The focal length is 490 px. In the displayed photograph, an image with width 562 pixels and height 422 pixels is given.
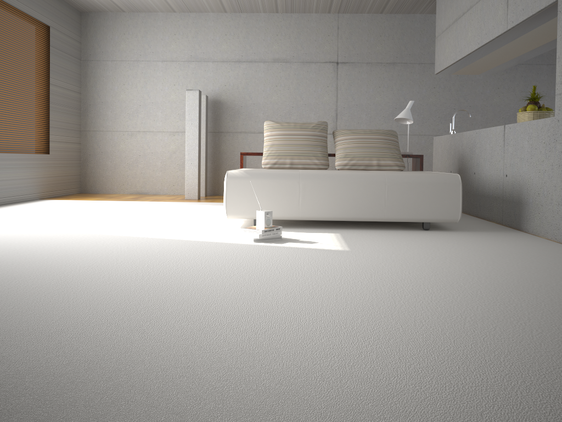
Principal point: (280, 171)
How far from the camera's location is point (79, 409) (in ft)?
3.93

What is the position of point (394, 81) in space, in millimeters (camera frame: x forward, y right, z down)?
(8294, 1937, -1546)

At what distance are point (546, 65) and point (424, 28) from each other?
2158 millimetres

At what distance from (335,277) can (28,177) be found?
5.71 metres

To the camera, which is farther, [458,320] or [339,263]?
[339,263]

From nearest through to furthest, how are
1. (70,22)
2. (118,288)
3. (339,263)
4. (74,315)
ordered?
1. (74,315)
2. (118,288)
3. (339,263)
4. (70,22)

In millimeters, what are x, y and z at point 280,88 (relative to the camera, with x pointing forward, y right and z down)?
(8345, -5, -1442)

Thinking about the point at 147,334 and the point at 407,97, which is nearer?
the point at 147,334

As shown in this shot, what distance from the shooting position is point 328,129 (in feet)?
27.4

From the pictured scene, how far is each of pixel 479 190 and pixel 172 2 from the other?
5473 millimetres

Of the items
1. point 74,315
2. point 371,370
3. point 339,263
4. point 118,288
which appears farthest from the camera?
point 339,263

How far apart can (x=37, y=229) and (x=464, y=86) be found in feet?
22.7

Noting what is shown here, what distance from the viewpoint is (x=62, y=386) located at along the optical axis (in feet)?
4.33

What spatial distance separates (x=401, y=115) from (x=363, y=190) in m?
2.08

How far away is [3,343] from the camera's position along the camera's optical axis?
1.62 m

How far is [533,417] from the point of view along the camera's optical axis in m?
1.19

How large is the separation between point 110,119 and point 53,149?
123 cm

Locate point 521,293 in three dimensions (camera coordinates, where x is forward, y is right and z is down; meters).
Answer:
(2.34, 1.16, 0.58)

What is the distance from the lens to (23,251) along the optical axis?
318 cm

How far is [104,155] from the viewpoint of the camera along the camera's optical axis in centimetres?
846

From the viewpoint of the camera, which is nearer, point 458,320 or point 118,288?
point 458,320

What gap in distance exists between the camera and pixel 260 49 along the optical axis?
27.4 feet

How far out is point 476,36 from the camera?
5.72 m
